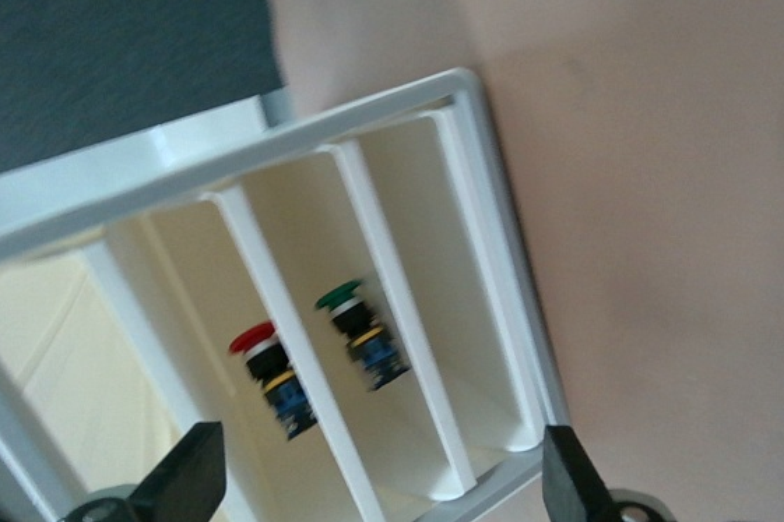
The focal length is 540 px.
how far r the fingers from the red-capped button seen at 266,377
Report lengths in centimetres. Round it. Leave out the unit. 22
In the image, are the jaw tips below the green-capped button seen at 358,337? yes
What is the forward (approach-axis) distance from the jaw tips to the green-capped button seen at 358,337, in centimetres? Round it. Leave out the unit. 22
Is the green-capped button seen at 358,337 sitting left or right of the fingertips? left
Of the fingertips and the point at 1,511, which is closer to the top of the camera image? the fingertips
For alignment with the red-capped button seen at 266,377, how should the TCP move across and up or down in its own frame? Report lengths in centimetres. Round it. left by 9, then down by 4
